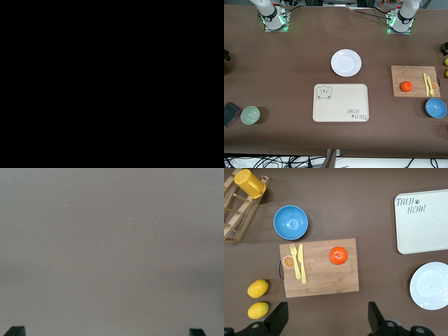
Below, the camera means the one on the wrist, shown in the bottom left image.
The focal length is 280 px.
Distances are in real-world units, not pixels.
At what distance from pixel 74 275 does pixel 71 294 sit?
4.5 centimetres

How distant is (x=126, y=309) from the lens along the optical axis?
0.605 m

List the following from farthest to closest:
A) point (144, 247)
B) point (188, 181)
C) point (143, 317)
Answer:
point (143, 317)
point (144, 247)
point (188, 181)

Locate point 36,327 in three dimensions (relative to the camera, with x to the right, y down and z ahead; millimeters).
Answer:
(-166, 165, 630)

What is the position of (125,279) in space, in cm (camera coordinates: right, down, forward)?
(2.7, 5.6, 58.4)

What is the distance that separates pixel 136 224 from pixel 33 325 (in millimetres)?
318

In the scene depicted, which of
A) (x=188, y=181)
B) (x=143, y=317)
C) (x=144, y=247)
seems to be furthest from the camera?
(x=143, y=317)

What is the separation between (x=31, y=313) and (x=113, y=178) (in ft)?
1.114

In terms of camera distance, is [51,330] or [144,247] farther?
[51,330]

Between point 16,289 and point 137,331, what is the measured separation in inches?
10.96

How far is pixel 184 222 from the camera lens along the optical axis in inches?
21.35

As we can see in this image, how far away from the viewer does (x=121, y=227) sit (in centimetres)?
55.3

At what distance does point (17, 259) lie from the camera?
0.586 m

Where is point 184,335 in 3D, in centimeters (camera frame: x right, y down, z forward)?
(16.0, 18.5, 61.5)

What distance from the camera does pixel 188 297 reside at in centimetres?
58.8

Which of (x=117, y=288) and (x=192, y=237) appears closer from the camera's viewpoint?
(x=192, y=237)

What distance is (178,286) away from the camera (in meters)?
0.582

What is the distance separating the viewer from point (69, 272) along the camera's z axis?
588mm

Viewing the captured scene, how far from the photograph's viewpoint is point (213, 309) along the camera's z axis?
1.943 ft

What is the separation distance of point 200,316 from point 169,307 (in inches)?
2.80

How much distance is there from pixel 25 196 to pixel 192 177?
1.075ft

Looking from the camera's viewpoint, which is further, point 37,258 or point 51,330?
point 51,330

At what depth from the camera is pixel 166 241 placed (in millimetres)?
556
